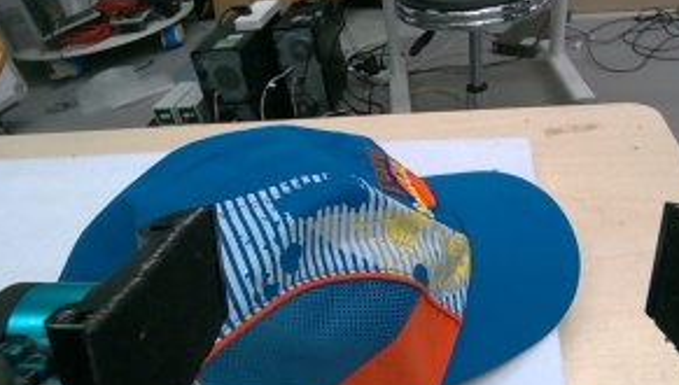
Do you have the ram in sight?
No
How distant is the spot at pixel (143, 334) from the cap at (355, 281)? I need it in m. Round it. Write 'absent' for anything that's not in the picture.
Approximately 0.1 m
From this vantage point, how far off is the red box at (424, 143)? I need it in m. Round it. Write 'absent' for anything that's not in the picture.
absent
